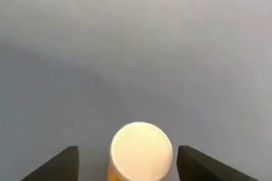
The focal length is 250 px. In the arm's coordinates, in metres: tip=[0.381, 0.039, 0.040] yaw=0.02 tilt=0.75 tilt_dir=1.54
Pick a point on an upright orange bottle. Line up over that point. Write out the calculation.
Upright orange bottle: pixel (137, 159)
Going straight down, the gripper lands at: (134, 158)
Offset right in the image ~ 0.000 m
Offset up in the image ~ -0.002 m
Image right, in the arm's axes = (cos(yaw), sin(yaw)) = (cos(0.02), sin(0.02)) = (1.000, 0.020)
Image up, in the arm's axes = (-sin(yaw), cos(yaw)) = (-0.020, 1.000)
Move = offset right * image right + offset up * image up = 0.000 * (1.000, 0.020) + (-0.002) * (-0.020, 1.000) = (0.000, -0.002) m
Goal = tip + move = (0.381, 0.039) + (0.000, -0.002) = (0.381, 0.037) m
Distance to move = sqrt(0.000**2 + (-0.002)**2) = 0.002 m
Lined up already (within 0.02 m)? 0.002 < 0.02, so yes
